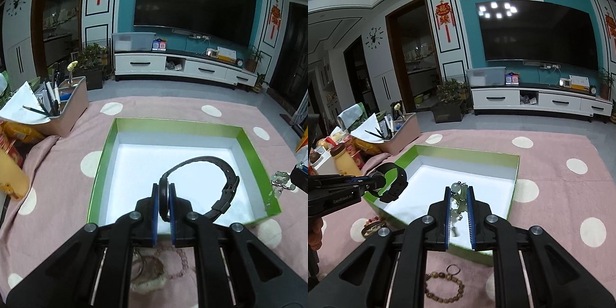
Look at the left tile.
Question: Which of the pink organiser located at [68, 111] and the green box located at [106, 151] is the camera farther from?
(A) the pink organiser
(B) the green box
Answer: A

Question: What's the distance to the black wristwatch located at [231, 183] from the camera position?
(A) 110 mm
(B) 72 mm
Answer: A

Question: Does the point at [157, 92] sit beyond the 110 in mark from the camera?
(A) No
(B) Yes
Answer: A

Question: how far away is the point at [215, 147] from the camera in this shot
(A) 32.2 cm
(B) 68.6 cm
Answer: A

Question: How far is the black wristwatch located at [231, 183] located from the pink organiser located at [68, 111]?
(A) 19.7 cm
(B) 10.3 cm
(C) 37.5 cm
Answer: C

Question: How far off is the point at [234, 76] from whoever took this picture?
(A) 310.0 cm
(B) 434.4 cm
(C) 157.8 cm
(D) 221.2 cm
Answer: C

